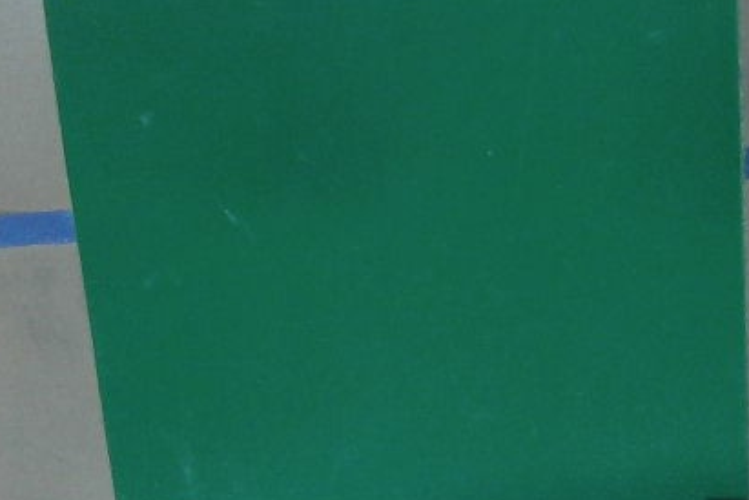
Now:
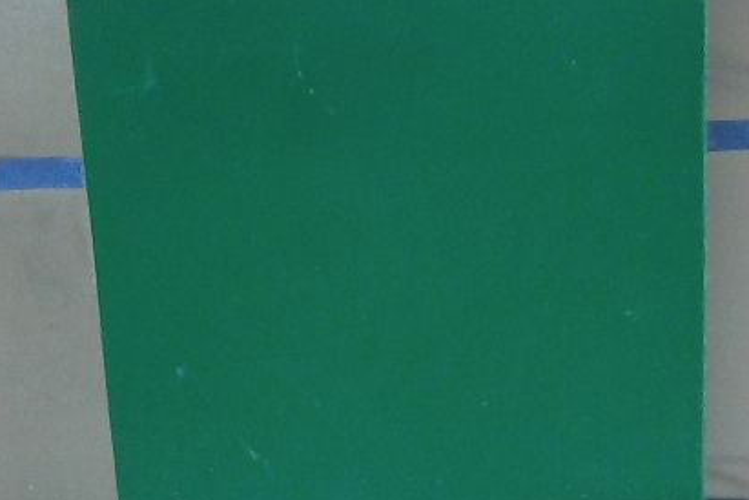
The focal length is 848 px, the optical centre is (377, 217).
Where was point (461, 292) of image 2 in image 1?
[486, 357]
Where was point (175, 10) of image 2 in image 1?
[169, 70]
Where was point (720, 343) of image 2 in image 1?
out of view
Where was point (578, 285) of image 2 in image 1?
[611, 345]
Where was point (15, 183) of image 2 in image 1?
[15, 239]
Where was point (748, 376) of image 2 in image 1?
out of view
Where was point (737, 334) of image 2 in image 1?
out of view
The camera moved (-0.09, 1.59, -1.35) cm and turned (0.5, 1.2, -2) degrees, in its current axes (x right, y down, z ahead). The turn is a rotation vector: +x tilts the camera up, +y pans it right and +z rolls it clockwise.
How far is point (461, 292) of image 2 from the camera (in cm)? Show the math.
In image 1: (486, 357)
Lens distortion: small
With the camera's turn undone = (486, 357) rotated by (-0.5, -1.2, 2) degrees = (463, 368)
Disparity in y = 368 - 292 = 76 px
Pixels from centre = 368 - 217 = 151 px
Depth = (focal length * move down - pixels from centre * move ahead) / disparity = (848 * 1.59 - 151 * (-1.35)) / 76 = (1348.32 - (-203.85)) / 76 = 1552.17 / 76 = 20.4 cm
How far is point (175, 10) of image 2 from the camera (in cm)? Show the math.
In image 1: (169, 70)
Lens distortion: small
With the camera's turn undone = (169, 70) rotated by (-0.5, -1.2, 2) degrees = (156, 69)
Disparity in y = 69 - 10 = 59 px
Pixels from centre = 69 - 217 = -148 px
Depth = (focal length * move down - pixels from centre * move ahead) / disparity = (848 * 1.59 - (-148) * (-1.35)) / 59 = (1348.32 - 199.8) / 59 = 1148.52 / 59 = 19.5 cm
